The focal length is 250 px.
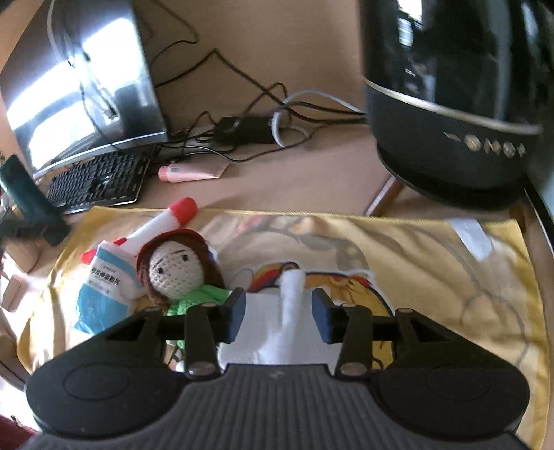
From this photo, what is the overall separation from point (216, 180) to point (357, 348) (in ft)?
1.200

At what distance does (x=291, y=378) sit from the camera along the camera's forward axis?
5.2 centimetres

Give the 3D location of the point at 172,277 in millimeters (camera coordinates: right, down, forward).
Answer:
(-88, 38, 205)

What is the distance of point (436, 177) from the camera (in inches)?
7.78

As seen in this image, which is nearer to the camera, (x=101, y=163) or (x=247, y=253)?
(x=247, y=253)

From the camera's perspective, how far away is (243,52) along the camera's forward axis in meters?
0.361

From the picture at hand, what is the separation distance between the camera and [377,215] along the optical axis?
0.278 metres

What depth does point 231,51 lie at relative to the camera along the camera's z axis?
0.361 meters

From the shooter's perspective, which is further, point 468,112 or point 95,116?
point 95,116

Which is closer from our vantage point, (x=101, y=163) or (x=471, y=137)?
(x=471, y=137)

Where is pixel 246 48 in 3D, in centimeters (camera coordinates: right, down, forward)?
(-5.1, -31.2, 35.4)

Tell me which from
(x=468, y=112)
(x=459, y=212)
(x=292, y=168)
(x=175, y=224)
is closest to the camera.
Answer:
(x=468, y=112)

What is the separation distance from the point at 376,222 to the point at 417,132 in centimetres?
11.8

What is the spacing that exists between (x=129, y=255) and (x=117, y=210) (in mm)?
190

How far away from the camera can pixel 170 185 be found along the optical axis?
414mm

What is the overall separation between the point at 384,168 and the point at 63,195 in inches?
26.78

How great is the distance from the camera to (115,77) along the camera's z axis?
0.285 m

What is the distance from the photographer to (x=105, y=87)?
0.300 m

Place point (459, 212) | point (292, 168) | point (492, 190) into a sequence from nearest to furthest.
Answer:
point (492, 190), point (459, 212), point (292, 168)

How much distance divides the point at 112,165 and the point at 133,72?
0.758 ft

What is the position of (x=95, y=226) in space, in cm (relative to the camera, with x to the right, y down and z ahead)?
(-33.2, -1.1, 39.0)

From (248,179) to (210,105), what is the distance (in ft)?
0.677

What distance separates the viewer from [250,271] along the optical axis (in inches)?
10.36
